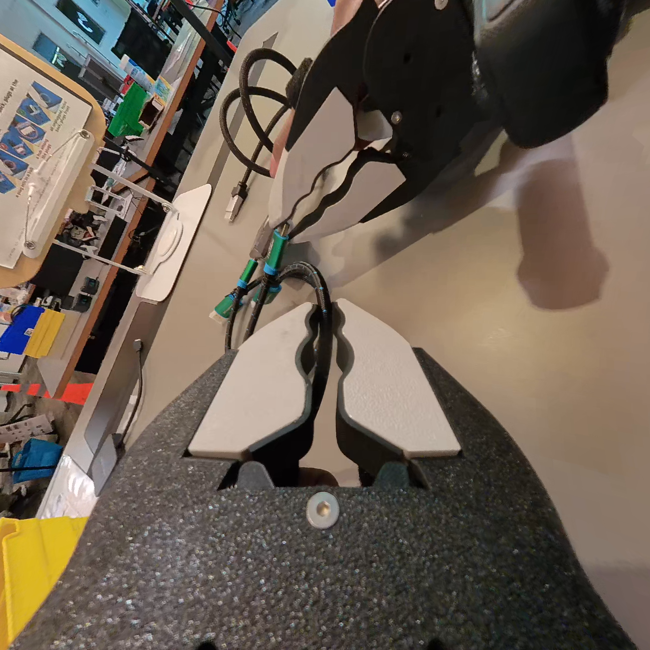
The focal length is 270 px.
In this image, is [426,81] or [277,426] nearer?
[277,426]

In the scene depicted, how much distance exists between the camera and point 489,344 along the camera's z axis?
0.520 ft

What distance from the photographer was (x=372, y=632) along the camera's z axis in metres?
0.04

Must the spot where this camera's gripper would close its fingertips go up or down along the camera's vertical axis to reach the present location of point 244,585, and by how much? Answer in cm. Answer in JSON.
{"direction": "down", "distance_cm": 4.9}

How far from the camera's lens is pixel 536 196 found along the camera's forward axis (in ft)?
0.55

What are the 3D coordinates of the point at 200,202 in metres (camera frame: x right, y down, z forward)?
(-0.221, -0.217, 0.484)

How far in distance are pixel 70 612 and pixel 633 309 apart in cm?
20.9

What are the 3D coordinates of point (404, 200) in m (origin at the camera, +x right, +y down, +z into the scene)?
(0.054, -0.084, 0.184)

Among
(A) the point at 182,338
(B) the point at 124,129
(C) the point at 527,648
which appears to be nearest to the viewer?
(C) the point at 527,648

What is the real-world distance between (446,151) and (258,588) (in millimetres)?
203

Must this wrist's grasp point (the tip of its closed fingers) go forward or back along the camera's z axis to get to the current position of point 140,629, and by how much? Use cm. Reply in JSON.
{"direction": "back", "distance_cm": 10.6}

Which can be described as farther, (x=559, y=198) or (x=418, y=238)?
(x=418, y=238)

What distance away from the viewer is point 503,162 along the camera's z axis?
0.611ft

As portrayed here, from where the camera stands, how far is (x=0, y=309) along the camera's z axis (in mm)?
2795

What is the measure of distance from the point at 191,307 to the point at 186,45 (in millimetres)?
2310

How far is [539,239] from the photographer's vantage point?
6.29 inches

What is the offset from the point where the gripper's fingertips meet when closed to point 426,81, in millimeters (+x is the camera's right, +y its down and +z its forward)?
(51, -112, -8)

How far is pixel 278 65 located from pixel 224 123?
320 mm

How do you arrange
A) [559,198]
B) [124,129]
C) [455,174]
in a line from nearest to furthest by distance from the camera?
[559,198], [455,174], [124,129]

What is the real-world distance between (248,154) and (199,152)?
0.23m

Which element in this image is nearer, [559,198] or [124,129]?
[559,198]

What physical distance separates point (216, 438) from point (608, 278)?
19.0 cm

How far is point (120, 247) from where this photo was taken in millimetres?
1394

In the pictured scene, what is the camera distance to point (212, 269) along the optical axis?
0.39 meters

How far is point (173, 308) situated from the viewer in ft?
1.40

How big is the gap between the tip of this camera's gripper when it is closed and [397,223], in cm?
12.3

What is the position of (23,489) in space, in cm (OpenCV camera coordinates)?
(-352.2, 191.8, 318.2)
